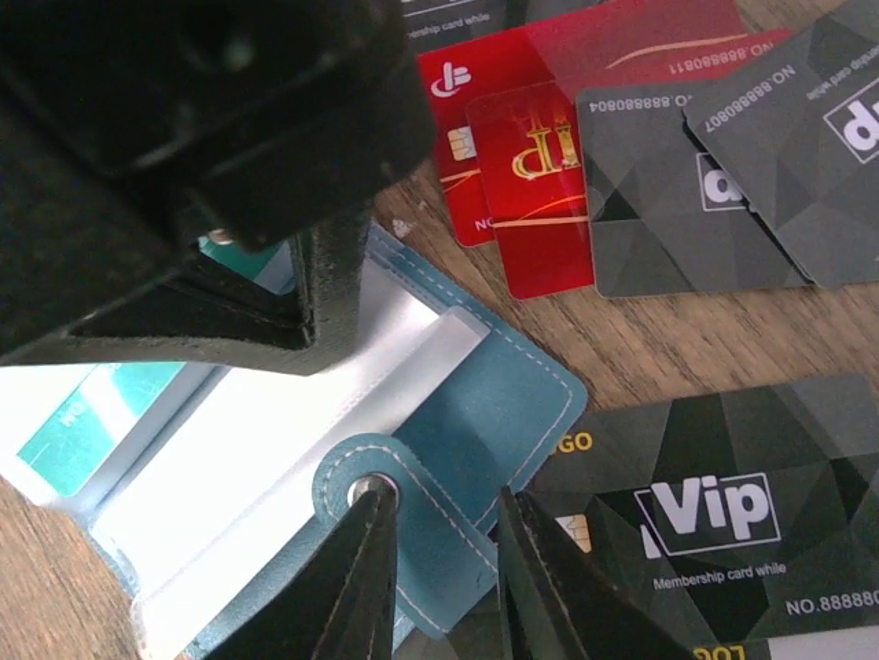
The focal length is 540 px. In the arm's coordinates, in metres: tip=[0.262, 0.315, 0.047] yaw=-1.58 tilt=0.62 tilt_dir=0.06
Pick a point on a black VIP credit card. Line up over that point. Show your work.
Black VIP credit card: at (676, 230)
Where the gripper would land: (447, 516)
Offset right in the picture ≈ 0.055 m
Offset up in the picture ≈ 0.065 m
Picture right, in the arm's axes = (cos(yaw), sin(yaw)) = (cos(-1.58), sin(-1.58)) = (-0.009, -1.000)
Picture up, in the arm's axes = (-sin(yaw), cos(yaw)) = (1.000, -0.009)
Move = offset right × picture right + offset up × picture up = 0.055 × (-0.009, -1.000) + 0.065 × (1.000, -0.009) = (0.065, -0.056) m
Goal = tip + move = (0.262, 0.315) + (0.065, -0.056) = (0.327, 0.259) m
Distance to move = √(0.065² + (-0.056)²) = 0.086 m
Already lined up (within 0.02 m)? 0.086 ≥ 0.02, so no
